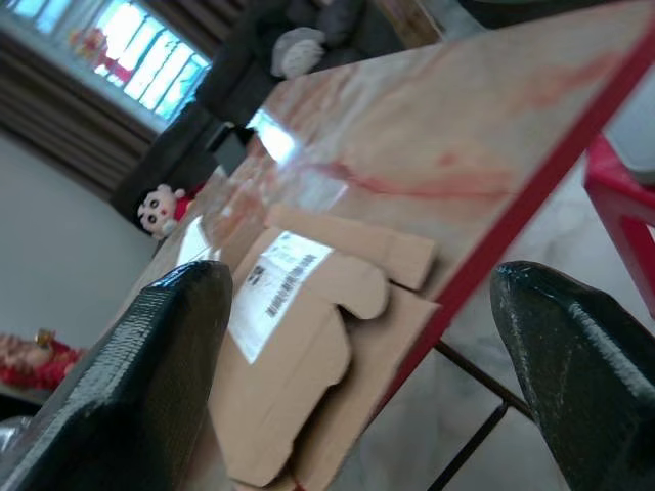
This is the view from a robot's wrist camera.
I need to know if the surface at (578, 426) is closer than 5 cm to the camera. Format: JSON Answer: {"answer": false}
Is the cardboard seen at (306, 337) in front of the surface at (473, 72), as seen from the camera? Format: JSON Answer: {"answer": true}
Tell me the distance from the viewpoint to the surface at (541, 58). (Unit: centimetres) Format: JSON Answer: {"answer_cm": 23.1}
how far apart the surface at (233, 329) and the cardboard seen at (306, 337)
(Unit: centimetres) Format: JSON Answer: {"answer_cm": 10.2}
